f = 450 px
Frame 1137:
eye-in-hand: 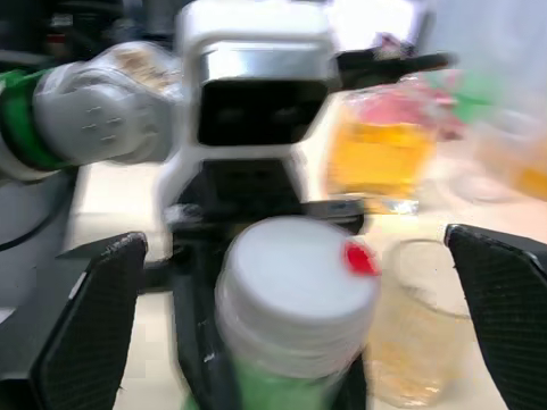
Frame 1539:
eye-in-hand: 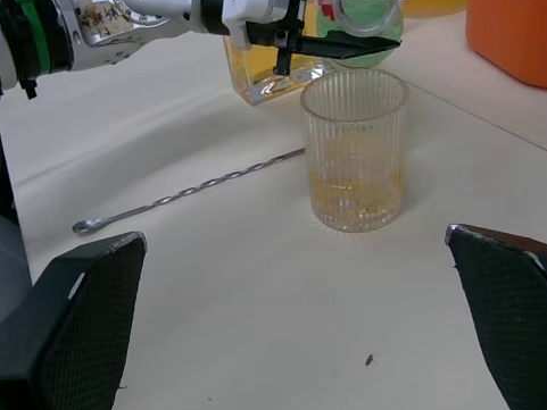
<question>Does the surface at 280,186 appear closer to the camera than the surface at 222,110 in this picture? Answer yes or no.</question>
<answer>Yes</answer>
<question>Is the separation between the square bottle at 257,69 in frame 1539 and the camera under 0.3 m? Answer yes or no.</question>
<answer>No</answer>
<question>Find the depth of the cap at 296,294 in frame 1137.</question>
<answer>About 0.099 m.</answer>
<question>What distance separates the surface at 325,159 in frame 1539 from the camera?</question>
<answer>About 0.298 m from the camera.</answer>
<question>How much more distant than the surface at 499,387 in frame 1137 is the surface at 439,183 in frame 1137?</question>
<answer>My estimate is 0.475 m.</answer>
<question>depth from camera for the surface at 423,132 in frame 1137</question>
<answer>I'd estimate 0.447 m.</answer>
